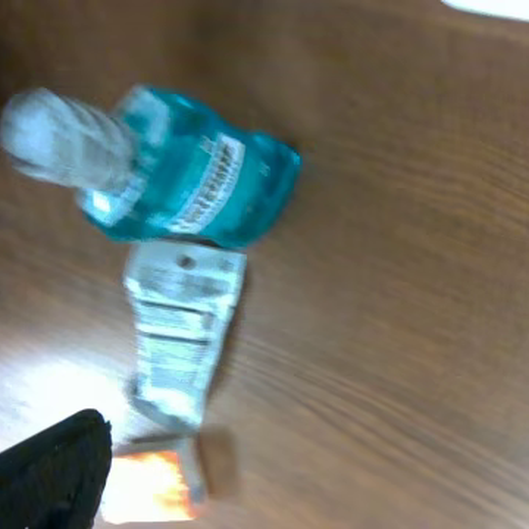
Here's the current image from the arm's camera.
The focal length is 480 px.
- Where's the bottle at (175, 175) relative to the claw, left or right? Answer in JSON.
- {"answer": "left"}
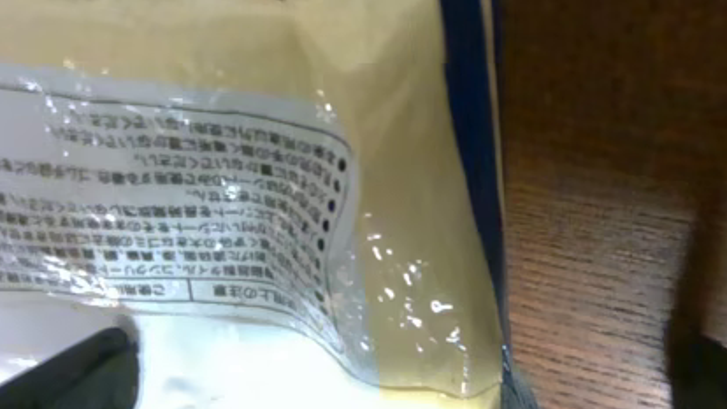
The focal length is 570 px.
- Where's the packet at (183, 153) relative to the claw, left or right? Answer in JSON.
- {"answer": "left"}
